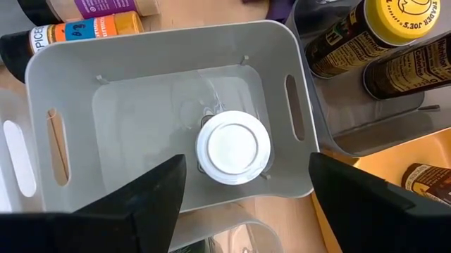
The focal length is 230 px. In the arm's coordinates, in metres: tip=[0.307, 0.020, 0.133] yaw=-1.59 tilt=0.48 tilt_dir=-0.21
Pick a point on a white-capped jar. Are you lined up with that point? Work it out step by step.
White-capped jar: at (232, 147)
Where the gripper would land: (236, 162)
Error right in the picture ≈ -0.002 m
Error up in the picture ≈ 0.009 m
Picture right, in the arm's axes = (cos(yaw), sin(yaw)) = (cos(-1.59), sin(-1.59)) = (-0.019, -1.000)
Picture up, in the arm's axes = (-sin(yaw), cos(yaw)) = (1.000, -0.019)
Move = error right * picture right + error up * picture up = -0.002 * (-0.019, -1.000) + 0.009 * (1.000, -0.019) = (0.009, 0.002) m
Target = tip + move = (0.307, 0.020) + (0.009, 0.002) = (0.316, 0.022) m
Length of the move = sqrt(0.009^2 + 0.002^2) = 0.009 m
Lined up (within 0.02 m)? 0.009 < 0.02, so yes
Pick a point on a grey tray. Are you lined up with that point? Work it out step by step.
Grey tray: at (63, 77)
Where the gripper would land: (236, 162)
Error right in the picture ≈ -0.130 m
Error up in the picture ≈ 0.065 m
Picture right, in the arm's axes = (cos(yaw), sin(yaw)) = (cos(-1.59), sin(-1.59)) = (-0.019, -1.000)
Picture up, in the arm's axes = (-sin(yaw), cos(yaw)) = (1.000, -0.019)
Move = error right * picture right + error up * picture up = -0.130 * (-0.019, -1.000) + 0.065 * (1.000, -0.019) = (0.067, 0.129) m
Target = tip + move = (0.307, 0.020) + (0.067, 0.129) = (0.374, 0.149) m
Length of the move = sqrt(0.067^2 + 0.129^2) = 0.145 m
Lined up (within 0.02 m)? 0.145 >= 0.02, so no
